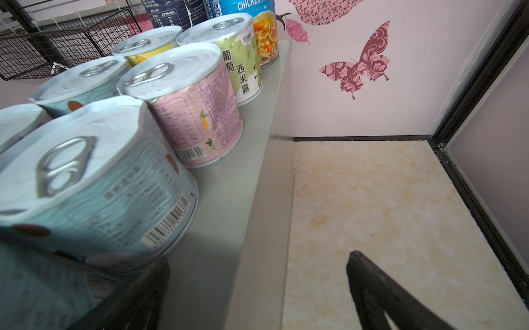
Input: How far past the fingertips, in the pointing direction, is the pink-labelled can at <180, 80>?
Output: about 5.9 centimeters
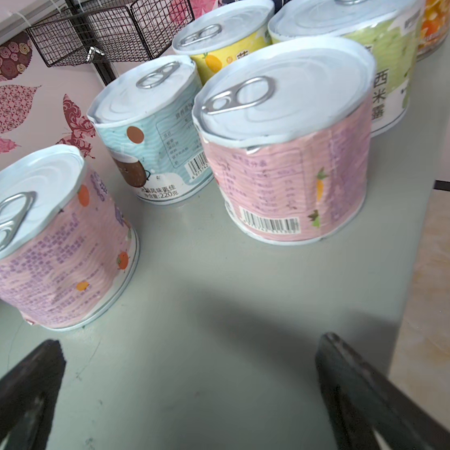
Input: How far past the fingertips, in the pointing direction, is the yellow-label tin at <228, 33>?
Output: about 14.8 centimeters
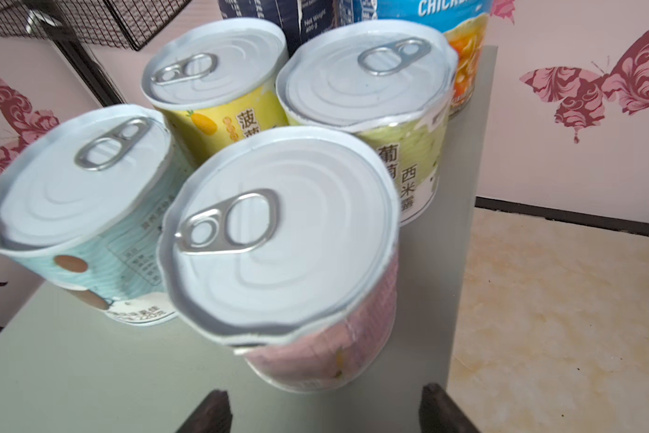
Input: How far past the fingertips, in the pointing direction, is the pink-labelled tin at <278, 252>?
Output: about 1.5 centimeters
